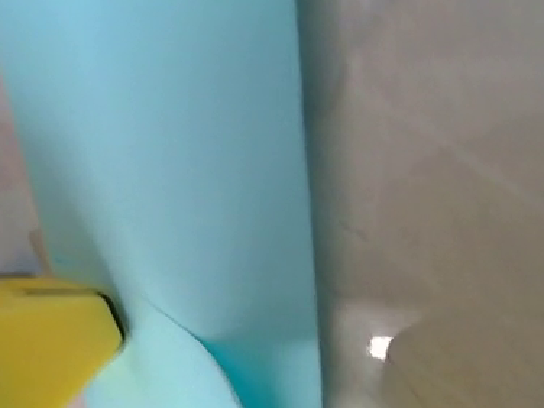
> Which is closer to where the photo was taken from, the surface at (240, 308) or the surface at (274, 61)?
surface at (274, 61)
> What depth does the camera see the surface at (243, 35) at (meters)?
0.089
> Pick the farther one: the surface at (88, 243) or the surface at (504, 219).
surface at (88, 243)
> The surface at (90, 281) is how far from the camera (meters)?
0.144
